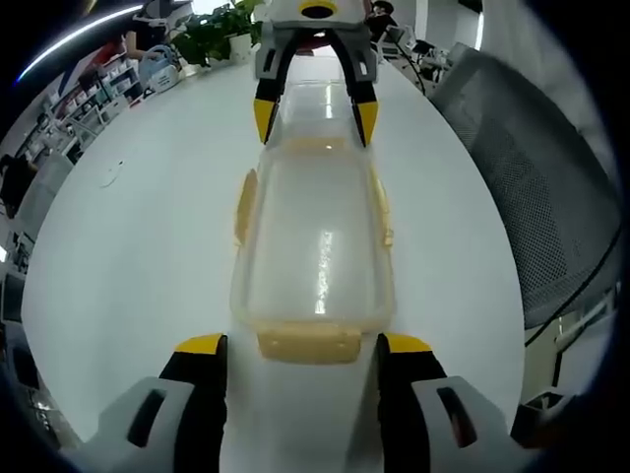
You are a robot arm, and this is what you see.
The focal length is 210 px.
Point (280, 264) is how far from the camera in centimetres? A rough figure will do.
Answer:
around 15cm
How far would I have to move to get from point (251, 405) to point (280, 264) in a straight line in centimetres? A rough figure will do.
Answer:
around 10cm
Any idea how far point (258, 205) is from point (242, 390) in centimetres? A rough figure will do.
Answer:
around 15cm
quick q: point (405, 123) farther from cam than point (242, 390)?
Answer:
yes
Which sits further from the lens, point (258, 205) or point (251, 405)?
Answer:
point (258, 205)
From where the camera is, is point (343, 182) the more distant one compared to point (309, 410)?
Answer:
yes
